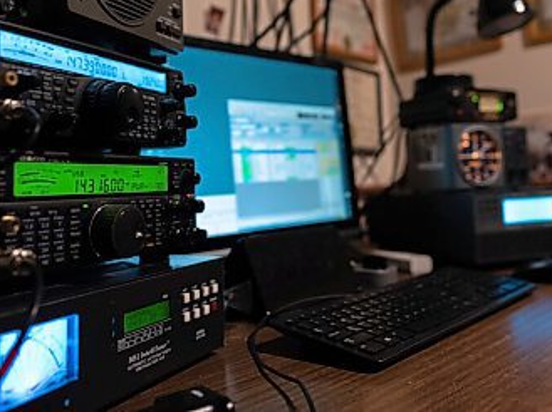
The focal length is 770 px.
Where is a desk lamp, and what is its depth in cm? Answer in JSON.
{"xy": [489, 19], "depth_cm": 159.3}
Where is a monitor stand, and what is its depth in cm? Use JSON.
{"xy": [287, 268], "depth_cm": 114.4}
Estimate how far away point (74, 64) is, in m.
0.817
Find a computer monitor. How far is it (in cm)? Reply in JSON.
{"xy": [265, 141], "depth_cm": 127.8}
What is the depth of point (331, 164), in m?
1.425
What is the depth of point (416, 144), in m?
1.566
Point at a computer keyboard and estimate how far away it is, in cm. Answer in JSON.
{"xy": [403, 315], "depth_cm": 102.2}
